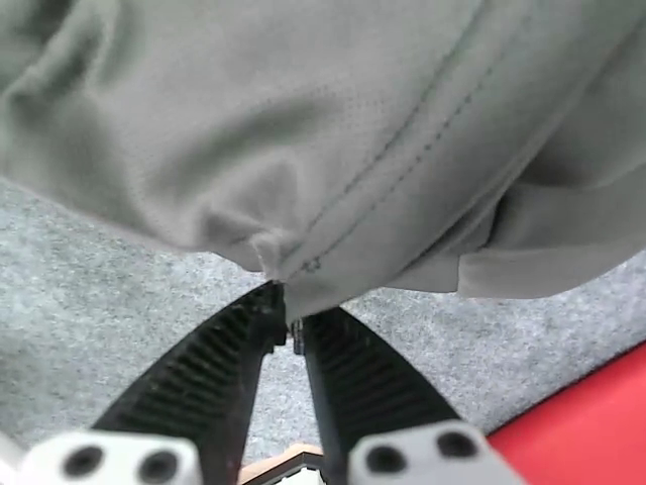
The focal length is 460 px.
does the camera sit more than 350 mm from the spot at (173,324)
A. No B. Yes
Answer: A
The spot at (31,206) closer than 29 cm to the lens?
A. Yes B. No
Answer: A
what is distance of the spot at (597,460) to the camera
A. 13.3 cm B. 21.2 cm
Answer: B
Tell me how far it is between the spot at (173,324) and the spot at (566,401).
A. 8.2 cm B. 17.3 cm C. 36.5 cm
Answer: B
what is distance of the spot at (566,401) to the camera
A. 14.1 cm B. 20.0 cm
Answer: B
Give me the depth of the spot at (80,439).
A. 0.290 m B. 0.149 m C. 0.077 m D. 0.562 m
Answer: C
